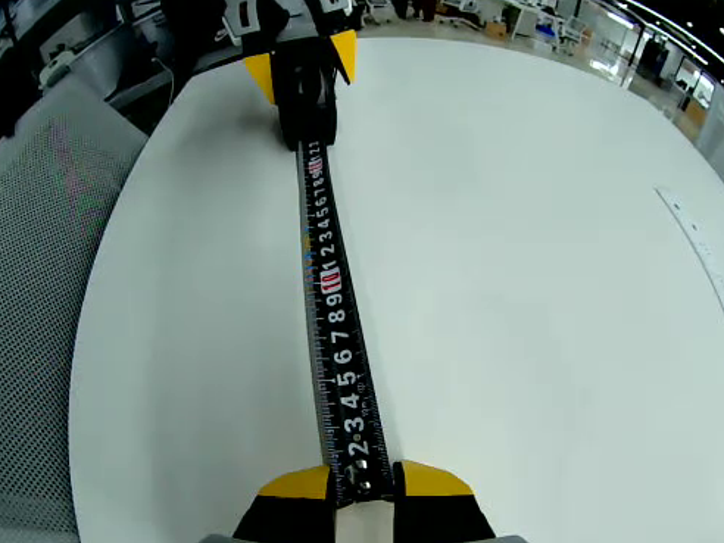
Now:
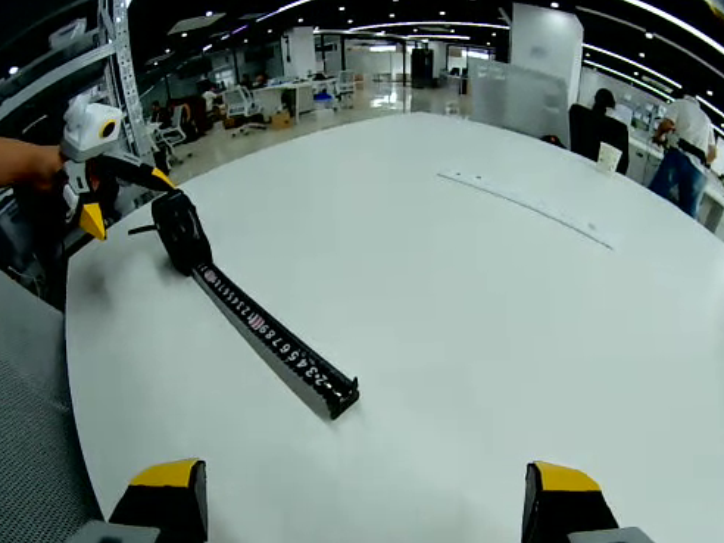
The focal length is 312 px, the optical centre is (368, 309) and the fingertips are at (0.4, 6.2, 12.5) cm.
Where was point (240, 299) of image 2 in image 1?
[327, 205]
